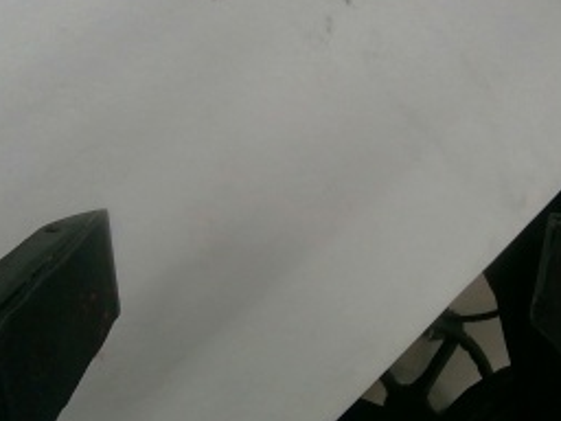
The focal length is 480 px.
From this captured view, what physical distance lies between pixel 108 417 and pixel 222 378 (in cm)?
4.2

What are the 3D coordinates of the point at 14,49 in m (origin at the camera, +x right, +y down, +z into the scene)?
(-0.091, -0.055, 0.159)

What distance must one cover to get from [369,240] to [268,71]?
0.263 ft

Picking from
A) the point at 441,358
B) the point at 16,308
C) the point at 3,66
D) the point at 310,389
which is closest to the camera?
the point at 16,308

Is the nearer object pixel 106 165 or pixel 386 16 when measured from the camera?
pixel 106 165

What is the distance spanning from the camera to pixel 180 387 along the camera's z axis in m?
0.175

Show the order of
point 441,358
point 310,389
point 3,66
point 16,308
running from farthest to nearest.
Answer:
point 441,358
point 310,389
point 3,66
point 16,308

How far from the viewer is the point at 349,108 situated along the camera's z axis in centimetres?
19.7

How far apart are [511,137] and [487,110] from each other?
0.059 ft

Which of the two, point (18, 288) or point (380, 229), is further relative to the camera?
point (380, 229)

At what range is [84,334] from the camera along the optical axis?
3.34 inches

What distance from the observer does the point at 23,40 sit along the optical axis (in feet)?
0.526

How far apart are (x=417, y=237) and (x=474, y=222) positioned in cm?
3.1

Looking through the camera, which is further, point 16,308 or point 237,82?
point 237,82

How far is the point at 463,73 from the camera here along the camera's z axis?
0.215 meters

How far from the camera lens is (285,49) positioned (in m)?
0.189

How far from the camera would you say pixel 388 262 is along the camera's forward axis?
202 mm

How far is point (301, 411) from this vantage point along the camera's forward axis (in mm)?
189

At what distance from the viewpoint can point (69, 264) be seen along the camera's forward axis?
79 mm

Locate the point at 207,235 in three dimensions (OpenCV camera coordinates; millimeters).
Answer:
(-28, 9, 179)

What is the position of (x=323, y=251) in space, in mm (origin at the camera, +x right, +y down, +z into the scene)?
(17, 16, 193)

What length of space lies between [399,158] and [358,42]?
2.05 inches

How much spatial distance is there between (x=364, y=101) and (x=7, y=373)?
0.554ft
